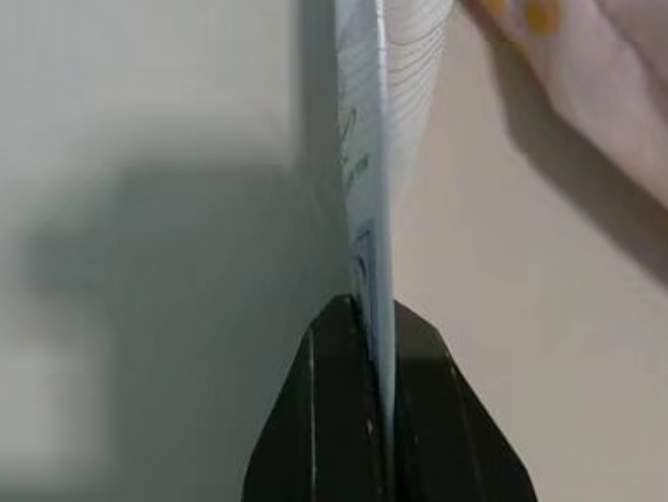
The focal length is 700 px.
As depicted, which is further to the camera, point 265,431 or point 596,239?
point 596,239

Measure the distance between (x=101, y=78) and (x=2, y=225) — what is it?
0.123 ft

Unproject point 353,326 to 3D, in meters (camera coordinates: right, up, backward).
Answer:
(0.003, -0.009, -0.087)

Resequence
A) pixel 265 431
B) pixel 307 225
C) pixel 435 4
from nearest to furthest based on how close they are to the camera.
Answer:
pixel 265 431, pixel 435 4, pixel 307 225

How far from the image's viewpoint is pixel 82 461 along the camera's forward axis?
0.441 feet

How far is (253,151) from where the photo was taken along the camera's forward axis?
0.146m

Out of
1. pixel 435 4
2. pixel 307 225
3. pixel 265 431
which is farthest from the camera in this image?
pixel 307 225

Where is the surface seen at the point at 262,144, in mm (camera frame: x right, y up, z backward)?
(-15, 22, -147)

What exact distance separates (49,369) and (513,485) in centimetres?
9.9

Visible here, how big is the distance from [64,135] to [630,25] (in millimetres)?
111

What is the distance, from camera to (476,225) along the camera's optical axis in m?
0.147

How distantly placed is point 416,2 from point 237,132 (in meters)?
0.050

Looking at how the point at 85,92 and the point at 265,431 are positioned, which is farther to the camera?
the point at 85,92

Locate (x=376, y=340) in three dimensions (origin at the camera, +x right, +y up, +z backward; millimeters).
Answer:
(5, -10, -82)

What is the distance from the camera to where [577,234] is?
5.83 inches

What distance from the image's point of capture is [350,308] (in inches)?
3.64

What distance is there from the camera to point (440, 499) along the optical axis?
2.63 inches

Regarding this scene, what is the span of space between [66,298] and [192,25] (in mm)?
65

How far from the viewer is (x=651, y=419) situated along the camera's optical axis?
14.2cm

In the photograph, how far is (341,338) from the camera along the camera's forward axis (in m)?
0.084

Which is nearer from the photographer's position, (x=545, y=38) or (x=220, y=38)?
(x=545, y=38)

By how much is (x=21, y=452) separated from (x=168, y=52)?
0.285ft

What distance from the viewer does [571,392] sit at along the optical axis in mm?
142
